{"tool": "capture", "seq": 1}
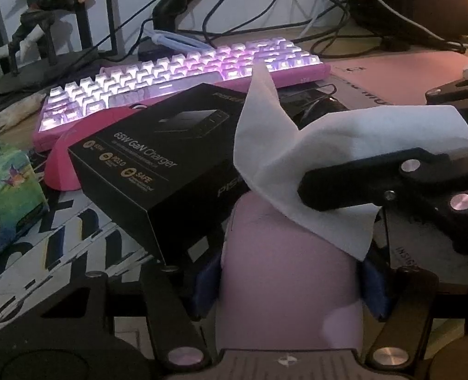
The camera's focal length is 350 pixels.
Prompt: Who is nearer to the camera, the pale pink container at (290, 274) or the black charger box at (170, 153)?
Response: It looks like the pale pink container is nearer.

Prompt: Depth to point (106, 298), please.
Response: Around 3.5 inches.

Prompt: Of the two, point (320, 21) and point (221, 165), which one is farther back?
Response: Point (320, 21) sits farther back.

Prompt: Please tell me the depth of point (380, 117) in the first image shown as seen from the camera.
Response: The depth is 4.1 inches.

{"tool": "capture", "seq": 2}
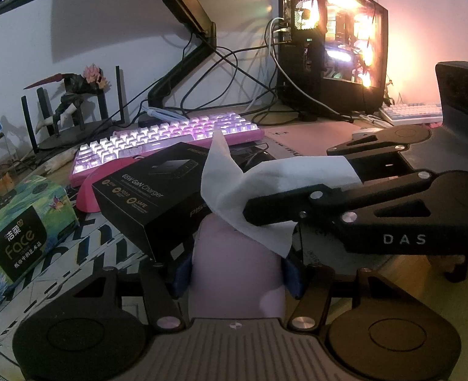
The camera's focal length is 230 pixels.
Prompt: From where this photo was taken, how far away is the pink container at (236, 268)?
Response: Approximately 4.4 inches.

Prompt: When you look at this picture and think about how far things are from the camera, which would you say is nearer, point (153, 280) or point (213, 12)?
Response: Looks like point (153, 280).

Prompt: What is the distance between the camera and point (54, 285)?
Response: It's about 5.2 inches away.

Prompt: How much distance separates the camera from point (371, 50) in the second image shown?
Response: Its depth is about 23.6 inches.

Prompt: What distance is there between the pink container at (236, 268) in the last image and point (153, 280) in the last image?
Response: It comes to 1.7 inches.

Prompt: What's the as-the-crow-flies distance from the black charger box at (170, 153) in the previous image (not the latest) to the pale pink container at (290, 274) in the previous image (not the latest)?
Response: It's about 4.4 inches.

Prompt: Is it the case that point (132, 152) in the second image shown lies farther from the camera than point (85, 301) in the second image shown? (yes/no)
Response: yes

